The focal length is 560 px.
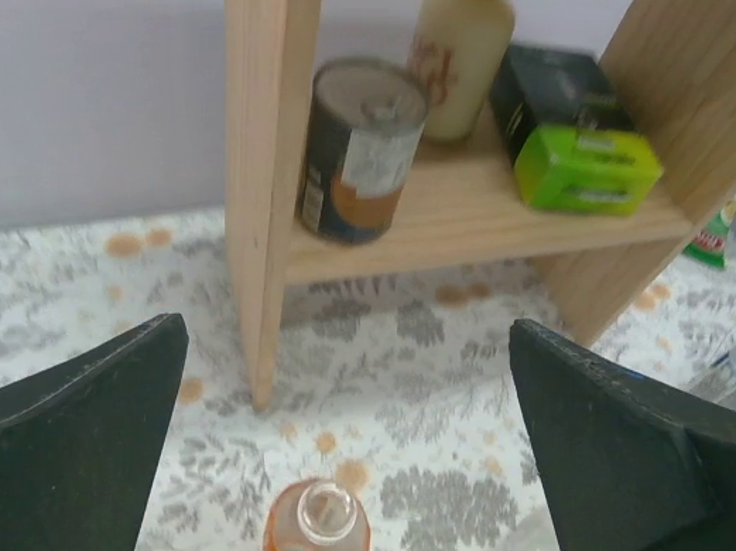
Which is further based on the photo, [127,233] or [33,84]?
[127,233]

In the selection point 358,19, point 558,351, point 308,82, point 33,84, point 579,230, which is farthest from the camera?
point 358,19

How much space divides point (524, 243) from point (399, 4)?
313 mm

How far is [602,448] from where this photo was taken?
0.323 ft

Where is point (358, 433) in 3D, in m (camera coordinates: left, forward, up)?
(0.010, 0.544, -0.153)

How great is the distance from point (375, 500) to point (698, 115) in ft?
1.452

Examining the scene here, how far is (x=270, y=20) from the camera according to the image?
0.867 ft

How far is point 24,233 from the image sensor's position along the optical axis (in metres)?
0.614

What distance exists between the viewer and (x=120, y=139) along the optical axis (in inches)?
23.37

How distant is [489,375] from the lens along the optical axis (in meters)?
0.615

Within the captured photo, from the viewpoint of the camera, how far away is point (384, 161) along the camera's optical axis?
34.4 cm

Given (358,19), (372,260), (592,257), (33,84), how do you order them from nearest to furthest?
(372,260), (33,84), (358,19), (592,257)

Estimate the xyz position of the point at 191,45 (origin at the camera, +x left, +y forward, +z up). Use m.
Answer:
(0.176, 0.539, 0.229)

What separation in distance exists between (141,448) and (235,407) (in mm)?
435

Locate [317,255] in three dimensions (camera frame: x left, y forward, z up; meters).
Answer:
(0.036, 0.395, 0.015)

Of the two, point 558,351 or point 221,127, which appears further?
point 221,127

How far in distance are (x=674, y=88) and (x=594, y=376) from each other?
49.4cm

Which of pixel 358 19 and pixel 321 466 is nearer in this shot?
pixel 321 466

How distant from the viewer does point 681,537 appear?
0.254 feet

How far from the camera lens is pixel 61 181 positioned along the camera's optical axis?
608 millimetres

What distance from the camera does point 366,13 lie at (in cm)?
58.1

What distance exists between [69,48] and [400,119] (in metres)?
0.363

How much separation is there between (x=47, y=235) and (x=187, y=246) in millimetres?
157
